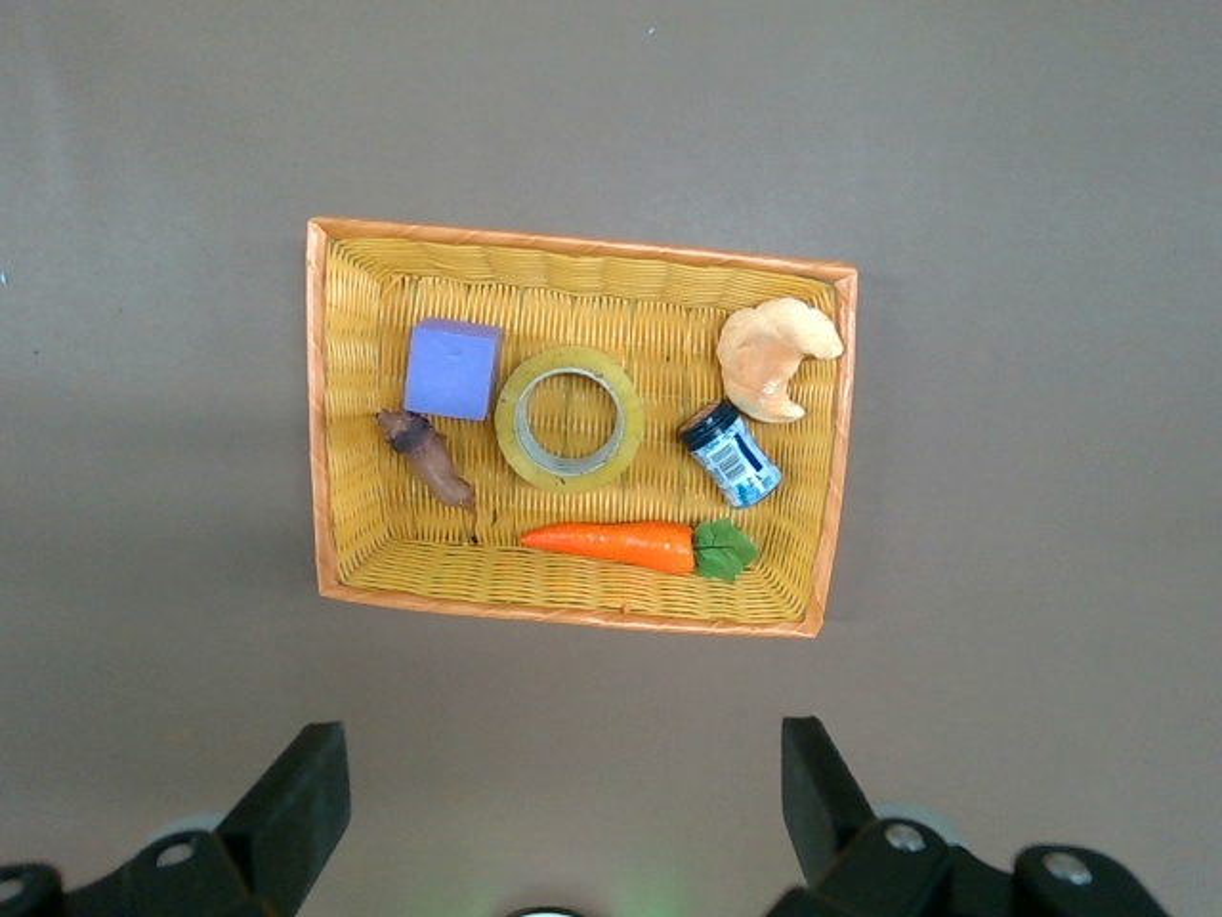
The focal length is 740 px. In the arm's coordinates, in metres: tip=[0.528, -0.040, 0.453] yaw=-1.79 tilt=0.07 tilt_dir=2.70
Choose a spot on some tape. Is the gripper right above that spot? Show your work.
Tape: pixel (554, 472)
Spot straight below the gripper: (605, 435)
Error right in the picture ~ -0.037 m
Error up in the picture ~ -0.022 m
Picture right, in the arm's axes = (cos(yaw), sin(yaw)) = (cos(-1.79), sin(-1.79)) = (-0.217, -0.976)
Picture up, in the arm's axes = (-sin(yaw), cos(yaw)) = (0.976, -0.217)
Move = error right * picture right + error up * picture up = -0.037 * (-0.217, -0.976) + (-0.022) * (0.976, -0.217) = (-0.013, 0.041) m
New position = tip + move = (0.528, -0.040) + (-0.013, 0.041) = (0.515, 0.001) m
Distance to move = sqrt((-0.013)**2 + 0.041**2) = 0.043 m
Lined up (within 0.02 m)? 0.043 >= 0.02, so no
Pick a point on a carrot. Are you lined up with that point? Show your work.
Carrot: pixel (659, 545)
Spot straight below the gripper: (605, 435)
Error right in the picture ~ 0.043 m
Error up in the picture ~ -0.082 m
Picture right, in the arm's axes = (cos(yaw), sin(yaw)) = (cos(-1.79), sin(-1.79)) = (-0.217, -0.976)
Picture up, in the arm's axes = (-sin(yaw), cos(yaw)) = (0.976, -0.217)
Move = error right * picture right + error up * picture up = 0.043 * (-0.217, -0.976) + (-0.082) * (0.976, -0.217) = (-0.089, -0.024) m
New position = tip + move = (0.528, -0.040) + (-0.089, -0.024) = (0.439, -0.064) m
Distance to move = sqrt((-0.089)**2 + (-0.024)**2) = 0.092 m
Lined up (within 0.02 m)? 0.092 >= 0.02, so no
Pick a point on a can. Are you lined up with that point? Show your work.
Can: pixel (715, 434)
Spot straight below the gripper: (605, 435)
Error right in the picture ~ 0.084 m
Error up in the picture ~ 0.005 m
Picture right, in the arm's axes = (cos(yaw), sin(yaw)) = (cos(-1.79), sin(-1.79)) = (-0.217, -0.976)
Picture up, in the arm's axes = (-sin(yaw), cos(yaw)) = (0.976, -0.217)
Move = error right * picture right + error up * picture up = 0.084 * (-0.217, -0.976) + 0.005 * (0.976, -0.217) = (-0.013, -0.083) m
New position = tip + move = (0.528, -0.040) + (-0.013, -0.083) = (0.515, -0.123) m
Distance to move = sqrt((-0.013)**2 + (-0.083)**2) = 0.084 m
Lined up (within 0.02 m)? 0.084 >= 0.02, so no
